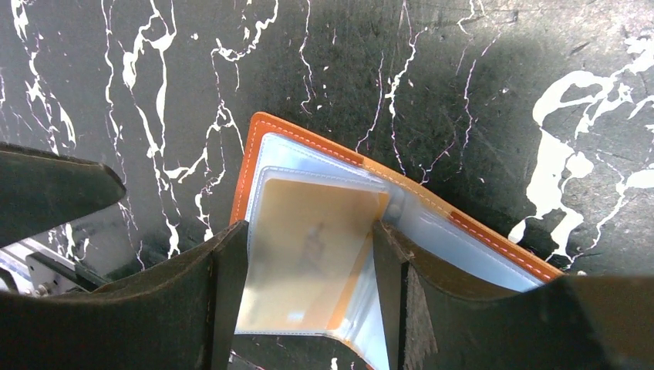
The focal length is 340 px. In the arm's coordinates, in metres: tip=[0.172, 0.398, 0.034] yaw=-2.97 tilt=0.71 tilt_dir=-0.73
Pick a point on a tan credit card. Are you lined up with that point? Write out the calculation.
Tan credit card: at (314, 219)
Going straight down, the gripper lands at: (309, 227)
Gap right in the image ≈ 0.007 m
Gap up in the image ≈ 0.009 m
Image right, in the arm's axes = (cos(yaw), sin(yaw)) = (cos(-2.97), sin(-2.97)) = (-0.985, -0.171)
Image up, in the arm's axes = (-sin(yaw), cos(yaw)) = (0.171, -0.985)
Move = gap right × image right + gap up × image up = 0.007 × (-0.985, -0.171) + 0.009 × (0.171, -0.985) = (-0.005, -0.010) m
Goal = tip + move = (0.172, 0.398) + (-0.005, -0.010) = (0.167, 0.388) m
Length of the move = √((-0.005)² + (-0.010)²) = 0.011 m
Lined up (within 0.02 m)? 0.011 < 0.02, so yes
